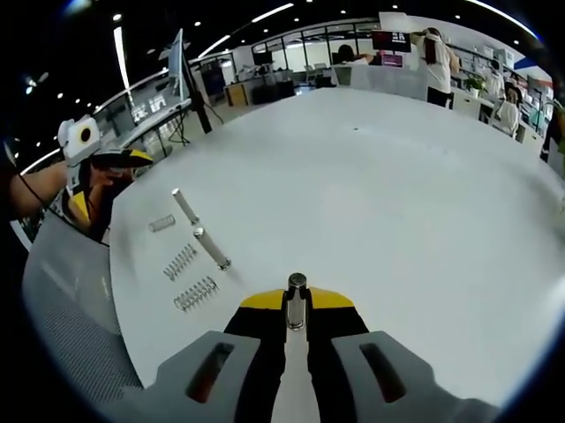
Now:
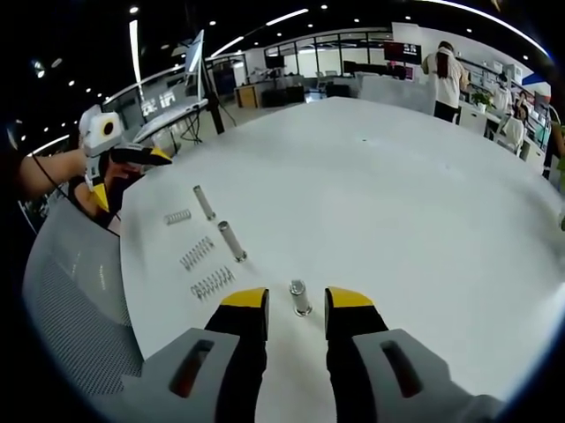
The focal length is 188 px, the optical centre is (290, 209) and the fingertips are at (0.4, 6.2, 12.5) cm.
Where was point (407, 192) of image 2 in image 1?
[404, 182]
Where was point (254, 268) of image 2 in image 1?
[239, 275]
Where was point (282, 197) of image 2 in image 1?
[268, 195]
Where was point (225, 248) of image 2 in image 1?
[207, 256]
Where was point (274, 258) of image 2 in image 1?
[259, 264]
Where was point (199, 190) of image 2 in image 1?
[180, 195]
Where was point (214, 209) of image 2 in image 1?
[198, 213]
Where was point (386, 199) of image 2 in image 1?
[382, 191]
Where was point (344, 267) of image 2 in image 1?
[337, 268]
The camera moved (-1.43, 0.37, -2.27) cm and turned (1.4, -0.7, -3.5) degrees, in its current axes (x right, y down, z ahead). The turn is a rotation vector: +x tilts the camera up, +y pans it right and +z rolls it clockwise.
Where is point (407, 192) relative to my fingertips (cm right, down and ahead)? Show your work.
In image 1: (404, 182)
Lens distortion: too large to triangulate
Estimated depth ≈ 26.5 cm
Right of the camera ≈ 19.2 cm
Down from the camera ≈ -2.7 cm
Offset = (right, down, depth) - fingertips = (19.2, -2.7, 26.5) - (0.4, 6.2, 12.5) = (18.8, -8.9, 14.0) cm
Is that point where the fingertips would close? no
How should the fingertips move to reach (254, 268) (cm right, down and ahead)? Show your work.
In image 1: (239, 275)
Lens distortion: too large to triangulate
Estimated depth ≈ 20.3 cm
Right of the camera ≈ -4.0 cm
Down from the camera ≈ 6.8 cm
Offset = (right, down, depth) - fingertips = (-4.0, 6.8, 20.3) - (0.4, 6.2, 12.5) = (-4.4, 0.6, 7.8) cm
Is that point where the fingertips would close? no
